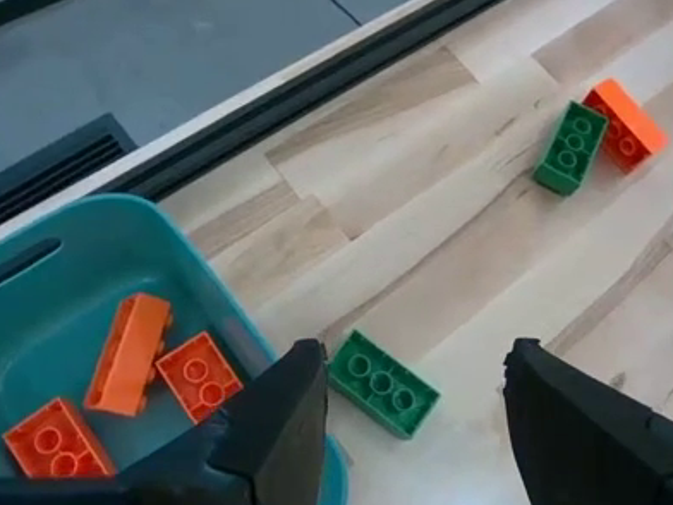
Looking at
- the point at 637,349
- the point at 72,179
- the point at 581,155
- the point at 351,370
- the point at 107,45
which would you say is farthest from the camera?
the point at 107,45

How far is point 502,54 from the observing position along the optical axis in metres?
0.438

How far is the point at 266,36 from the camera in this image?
146.3 centimetres

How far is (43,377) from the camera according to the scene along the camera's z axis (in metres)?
0.323

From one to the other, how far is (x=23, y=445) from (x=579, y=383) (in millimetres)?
306

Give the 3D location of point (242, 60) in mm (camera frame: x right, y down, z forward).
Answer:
(-234, -483, 1430)

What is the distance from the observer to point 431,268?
36.8 cm

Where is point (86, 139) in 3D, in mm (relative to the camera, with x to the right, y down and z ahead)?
(-316, -142, 724)

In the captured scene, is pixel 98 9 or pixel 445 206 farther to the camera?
pixel 98 9

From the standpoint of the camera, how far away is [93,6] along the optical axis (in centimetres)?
145.9

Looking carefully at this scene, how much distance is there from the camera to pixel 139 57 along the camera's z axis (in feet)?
4.636

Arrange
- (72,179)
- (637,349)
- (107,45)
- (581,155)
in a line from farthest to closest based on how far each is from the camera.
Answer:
(107,45)
(72,179)
(581,155)
(637,349)

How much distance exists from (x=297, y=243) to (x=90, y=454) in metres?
0.170

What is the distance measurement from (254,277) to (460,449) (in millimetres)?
165

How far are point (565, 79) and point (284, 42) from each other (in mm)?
1149

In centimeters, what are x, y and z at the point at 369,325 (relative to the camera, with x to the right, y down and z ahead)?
(2.2, 4.6, 35.1)

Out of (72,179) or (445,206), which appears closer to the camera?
(445,206)

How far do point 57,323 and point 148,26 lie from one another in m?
1.313

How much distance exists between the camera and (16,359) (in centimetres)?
32.3

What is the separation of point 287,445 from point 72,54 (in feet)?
5.119

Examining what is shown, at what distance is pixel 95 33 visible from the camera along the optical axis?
1428mm

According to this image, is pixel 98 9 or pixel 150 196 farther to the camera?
pixel 98 9

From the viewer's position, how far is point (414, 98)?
0.416 meters
